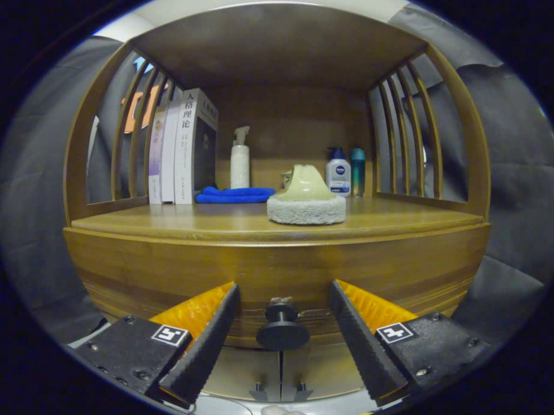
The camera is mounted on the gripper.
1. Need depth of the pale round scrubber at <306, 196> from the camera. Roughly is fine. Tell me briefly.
Estimated at 16cm.
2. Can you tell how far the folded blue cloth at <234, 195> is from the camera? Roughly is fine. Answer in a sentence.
I'd estimate 34cm.
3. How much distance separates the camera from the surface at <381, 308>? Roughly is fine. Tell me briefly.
Depth: 9cm.
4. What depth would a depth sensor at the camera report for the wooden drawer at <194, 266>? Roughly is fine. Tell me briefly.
About 13cm from the camera.
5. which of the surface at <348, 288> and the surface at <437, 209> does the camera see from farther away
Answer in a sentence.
It would be the surface at <437, 209>.
